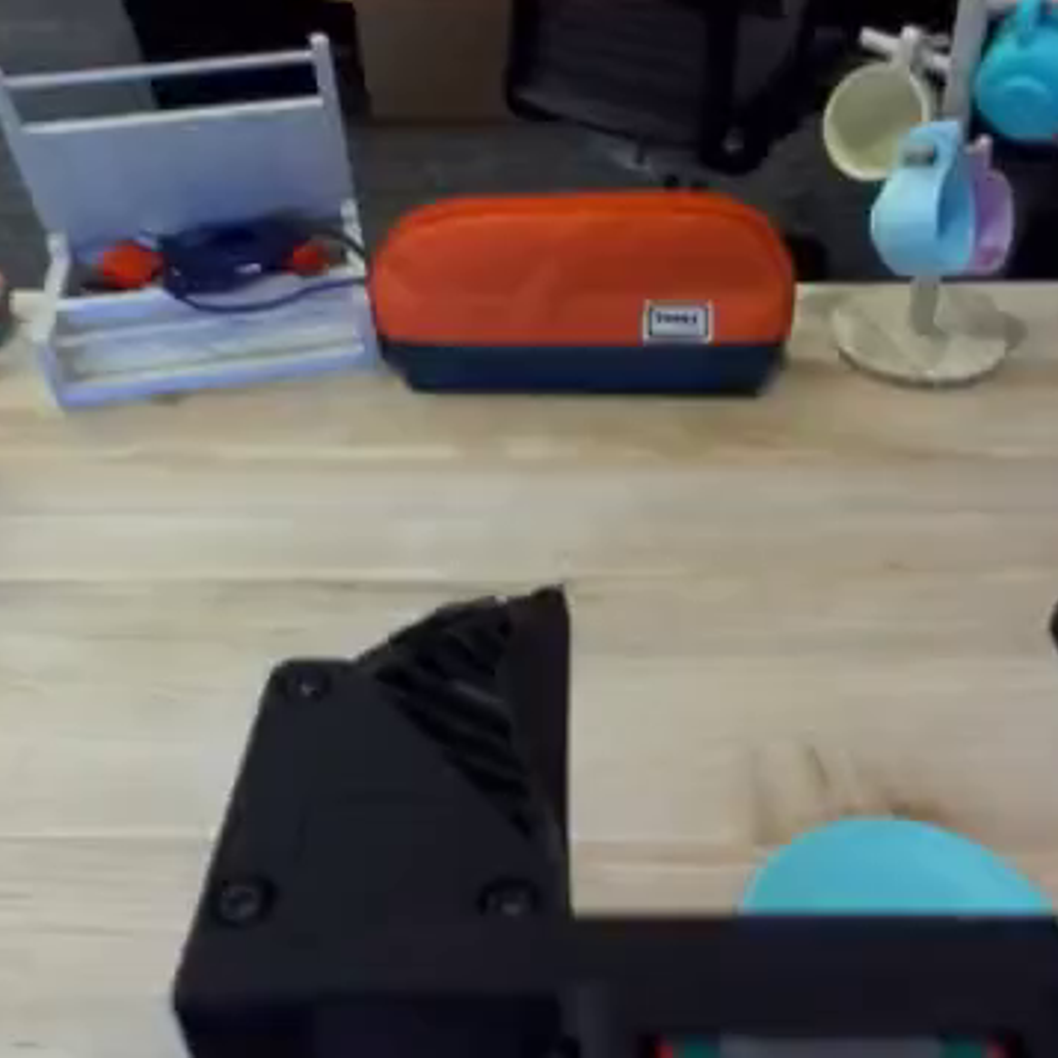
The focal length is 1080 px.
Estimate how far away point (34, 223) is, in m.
2.745
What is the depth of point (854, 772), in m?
0.421
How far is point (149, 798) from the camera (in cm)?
42.1
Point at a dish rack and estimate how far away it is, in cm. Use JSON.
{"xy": [140, 173], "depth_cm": 64.5}
